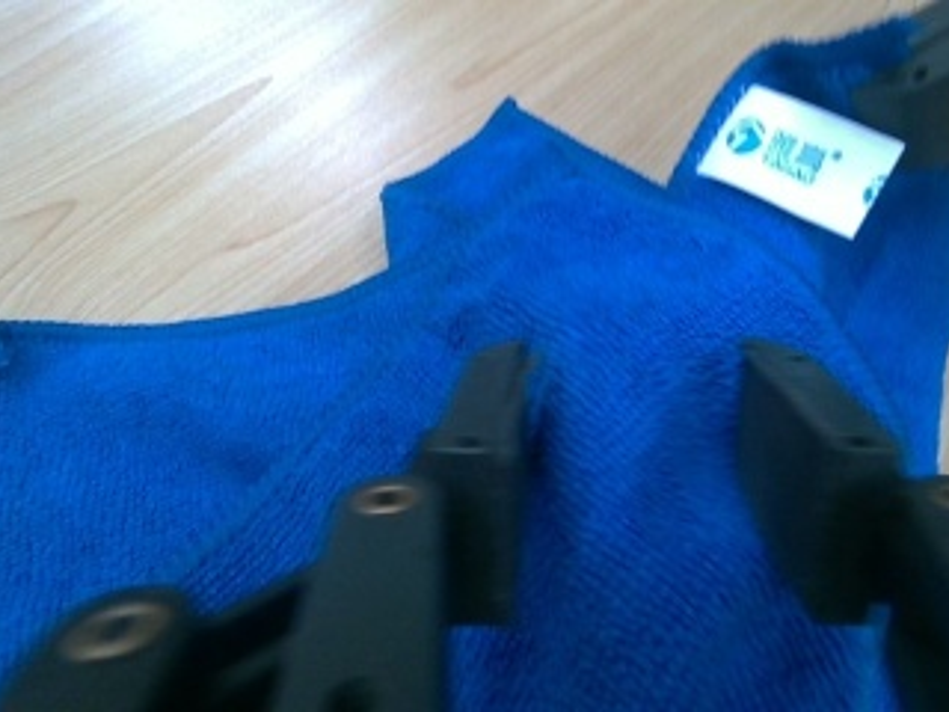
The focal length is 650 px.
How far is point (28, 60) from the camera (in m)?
0.218
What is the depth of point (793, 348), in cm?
9.7
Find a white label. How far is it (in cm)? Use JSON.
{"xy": [802, 176], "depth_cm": 14.6}
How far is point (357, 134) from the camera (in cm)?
20.2
